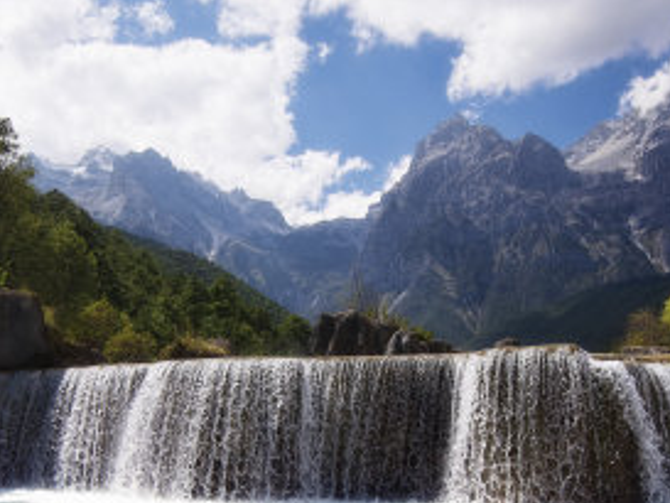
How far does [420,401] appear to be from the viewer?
1954 centimetres

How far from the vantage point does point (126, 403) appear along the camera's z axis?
23.9 m

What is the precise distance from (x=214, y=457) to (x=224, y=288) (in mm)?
41293

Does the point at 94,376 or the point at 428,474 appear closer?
the point at 428,474

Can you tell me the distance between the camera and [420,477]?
19.0m

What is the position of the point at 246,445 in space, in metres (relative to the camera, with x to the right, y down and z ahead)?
(-2.56, 5.79, 21.13)

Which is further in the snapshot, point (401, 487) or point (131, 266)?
point (131, 266)

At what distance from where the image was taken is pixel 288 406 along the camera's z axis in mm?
21060

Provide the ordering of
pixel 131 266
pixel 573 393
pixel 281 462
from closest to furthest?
pixel 573 393 < pixel 281 462 < pixel 131 266

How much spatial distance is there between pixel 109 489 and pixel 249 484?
16.3 ft

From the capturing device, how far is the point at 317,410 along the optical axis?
20736 mm

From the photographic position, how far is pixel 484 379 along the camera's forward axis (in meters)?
18.5

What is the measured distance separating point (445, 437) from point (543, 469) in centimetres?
312

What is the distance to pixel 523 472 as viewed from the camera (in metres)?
16.9

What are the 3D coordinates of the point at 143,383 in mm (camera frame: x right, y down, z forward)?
(-6064, 4381, 23740)

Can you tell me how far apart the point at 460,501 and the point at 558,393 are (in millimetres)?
3802

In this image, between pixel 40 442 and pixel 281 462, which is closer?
pixel 281 462

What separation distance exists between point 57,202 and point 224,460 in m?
56.8

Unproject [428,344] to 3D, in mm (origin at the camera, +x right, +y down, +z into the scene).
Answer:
(5006, 5012, 37271)

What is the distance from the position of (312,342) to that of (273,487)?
786 inches

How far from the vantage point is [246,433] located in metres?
21.3

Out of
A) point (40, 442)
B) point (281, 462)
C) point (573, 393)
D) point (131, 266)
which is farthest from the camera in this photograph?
point (131, 266)

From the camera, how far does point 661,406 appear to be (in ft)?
55.0
